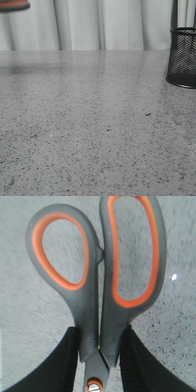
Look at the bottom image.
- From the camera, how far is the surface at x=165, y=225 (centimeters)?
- It's roughly 23.3 centimeters from the lens.
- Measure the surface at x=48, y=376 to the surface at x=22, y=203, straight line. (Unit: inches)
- Estimated: 12.6 inches.
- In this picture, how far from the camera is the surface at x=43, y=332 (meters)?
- Depth: 0.333 meters.
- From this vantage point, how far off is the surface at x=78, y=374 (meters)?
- Approximately 0.313 meters.
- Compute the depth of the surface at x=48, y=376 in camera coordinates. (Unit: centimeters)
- About 7.0 centimeters.
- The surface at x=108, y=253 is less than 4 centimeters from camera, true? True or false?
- false
